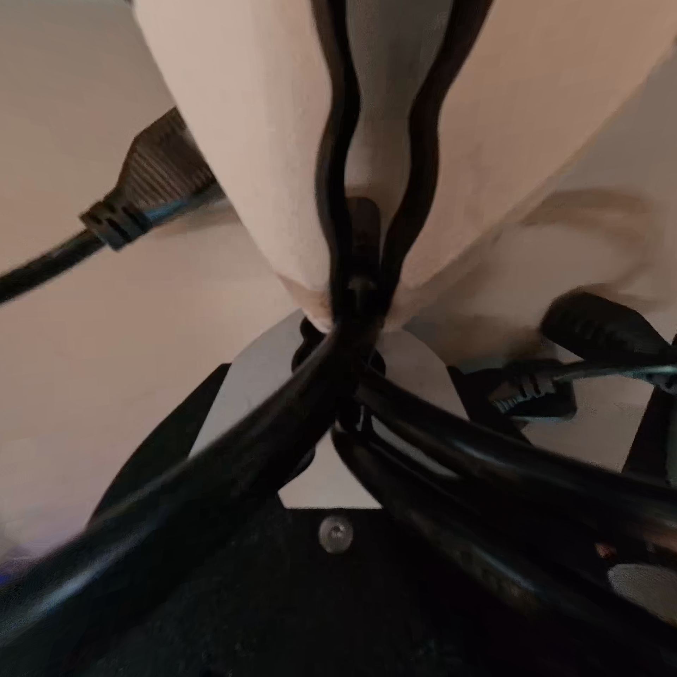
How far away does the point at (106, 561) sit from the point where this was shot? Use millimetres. 45
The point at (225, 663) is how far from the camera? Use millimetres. 37
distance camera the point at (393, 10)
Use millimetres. 119
